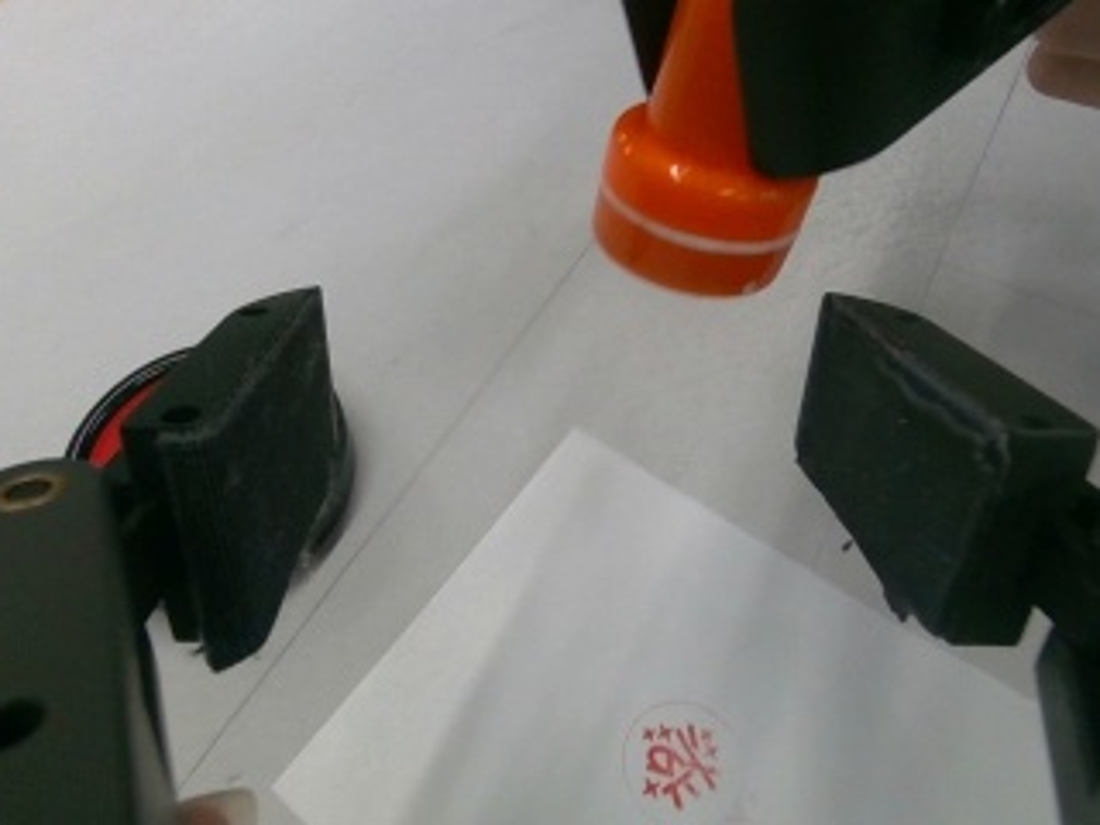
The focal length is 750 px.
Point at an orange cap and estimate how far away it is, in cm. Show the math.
Location: (699, 218)
Endpoints: (630, 110), (808, 199)
Size in the image = sqrt((808 - 630)**2 + (199 - 110)**2) = 199 px
Actual size ~ 2.4 cm
Depth = focal length * actual size / size in the image = 750 * 2.4 / 199 = 9.0 cm
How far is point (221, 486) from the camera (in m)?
0.076
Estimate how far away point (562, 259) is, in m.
0.224
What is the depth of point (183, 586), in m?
0.079
